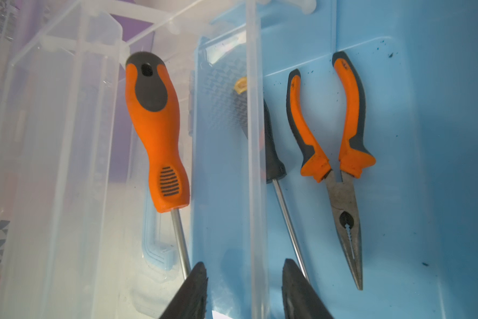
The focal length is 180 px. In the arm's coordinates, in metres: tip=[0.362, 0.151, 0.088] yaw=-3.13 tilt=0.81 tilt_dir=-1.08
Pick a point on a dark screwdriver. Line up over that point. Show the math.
Dark screwdriver: pixel (274, 157)
Spot straight below the gripper: (269, 245)
Gap right in the image ≈ 0.012 m
Gap up in the image ≈ 0.074 m
Image right, in the arm's axes = (cos(yaw), sin(yaw)) = (cos(-3.13), sin(-3.13)) = (-1.000, -0.012)
Image up, in the arm's axes = (-sin(yaw), cos(yaw)) = (0.012, -1.000)
Move = gap right × image right + gap up × image up = 0.012 × (-1.000, -0.012) + 0.074 × (0.012, -1.000) = (-0.011, -0.074) m
Target = tip + move = (0.362, 0.151) + (-0.011, -0.074) = (0.351, 0.077) m
Distance to move = √((-0.011)² + (-0.074)²) = 0.075 m
Lined up before the move (within 0.02 m)? 0.075 ≥ 0.02, so no
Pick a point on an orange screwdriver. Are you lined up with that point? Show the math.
Orange screwdriver: pixel (157, 134)
Spot straight below the gripper: (269, 245)
Gap right in the image ≈ -0.044 m
Gap up in the image ≈ 0.072 m
Image right, in the arm's axes = (cos(yaw), sin(yaw)) = (cos(-3.13), sin(-3.13)) = (-1.000, -0.012)
Image up, in the arm's axes = (-sin(yaw), cos(yaw)) = (0.012, -1.000)
Move = gap right × image right + gap up × image up = -0.044 × (-1.000, -0.012) + 0.072 × (0.012, -1.000) = (0.045, -0.071) m
Target = tip + move = (0.362, 0.151) + (0.045, -0.071) = (0.407, 0.080) m
Distance to move = √(0.045² + (-0.071)²) = 0.084 m
Lined up (within 0.02 m)? 0.084 ≥ 0.02, so no
